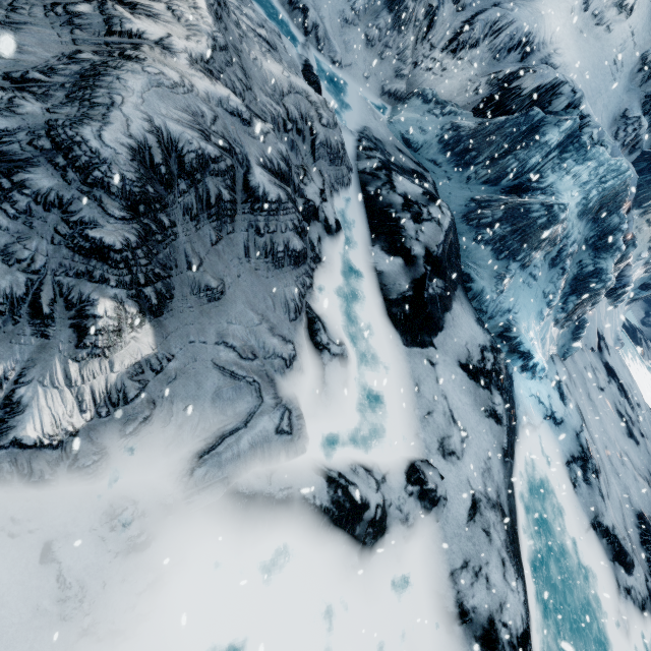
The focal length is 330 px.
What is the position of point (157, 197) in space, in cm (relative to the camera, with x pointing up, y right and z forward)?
(155, -205, 396)

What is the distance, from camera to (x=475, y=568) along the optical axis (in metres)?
6.38

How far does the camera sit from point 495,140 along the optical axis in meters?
12.6

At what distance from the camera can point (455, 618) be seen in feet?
19.3

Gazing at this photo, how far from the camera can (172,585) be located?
3.78 meters

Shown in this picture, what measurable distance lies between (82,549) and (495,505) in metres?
7.75

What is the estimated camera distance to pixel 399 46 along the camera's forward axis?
42.7ft

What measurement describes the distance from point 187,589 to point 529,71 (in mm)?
18765

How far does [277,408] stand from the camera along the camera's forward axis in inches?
201

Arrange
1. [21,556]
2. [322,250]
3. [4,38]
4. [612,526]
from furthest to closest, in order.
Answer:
[612,526] → [322,250] → [4,38] → [21,556]

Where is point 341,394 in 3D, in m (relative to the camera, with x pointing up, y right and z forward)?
(-1.32, 0.30, 6.28)

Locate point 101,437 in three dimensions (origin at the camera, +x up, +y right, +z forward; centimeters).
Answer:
(-127, -253, 367)

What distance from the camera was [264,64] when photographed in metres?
7.18

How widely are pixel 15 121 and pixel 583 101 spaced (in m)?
17.2

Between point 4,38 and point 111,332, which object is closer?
point 111,332

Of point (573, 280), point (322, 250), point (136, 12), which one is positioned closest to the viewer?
point (136, 12)

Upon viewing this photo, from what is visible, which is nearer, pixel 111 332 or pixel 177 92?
pixel 111 332

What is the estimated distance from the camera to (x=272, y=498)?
4625 mm

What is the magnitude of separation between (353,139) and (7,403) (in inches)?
423

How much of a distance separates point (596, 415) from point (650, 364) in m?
33.1

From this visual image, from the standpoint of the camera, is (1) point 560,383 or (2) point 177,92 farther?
(1) point 560,383

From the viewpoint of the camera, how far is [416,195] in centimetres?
972

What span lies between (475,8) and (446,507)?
62.0 ft
